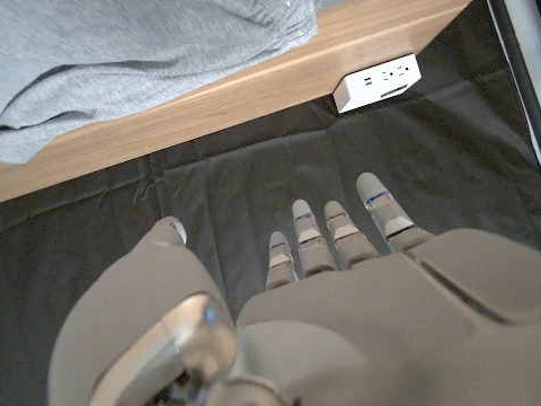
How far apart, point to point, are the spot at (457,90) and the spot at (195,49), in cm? 61.8
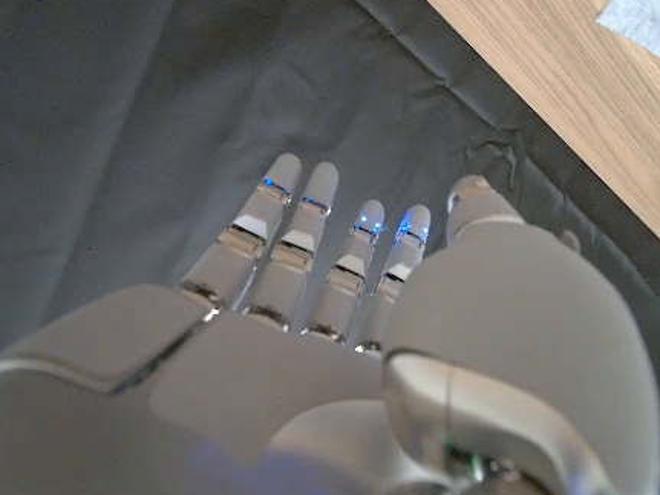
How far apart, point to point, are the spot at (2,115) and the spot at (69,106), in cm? 6.0
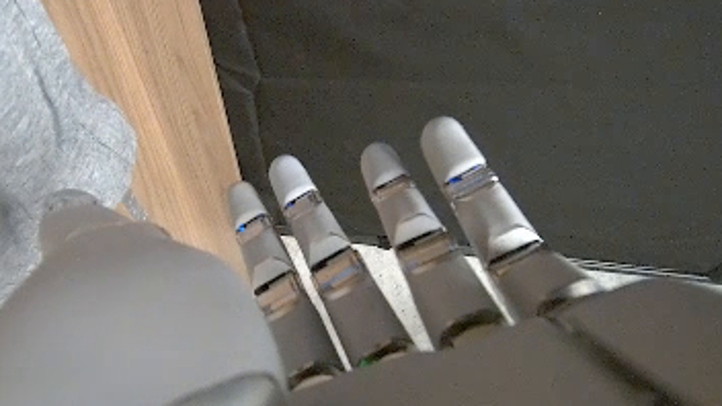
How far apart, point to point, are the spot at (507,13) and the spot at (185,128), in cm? 35.8
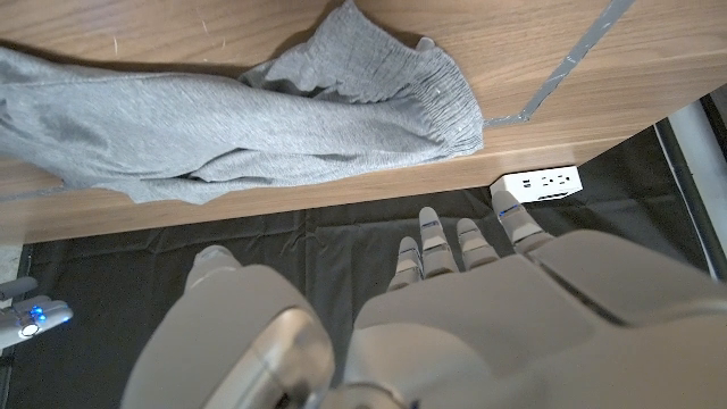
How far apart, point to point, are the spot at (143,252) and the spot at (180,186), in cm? 40.3
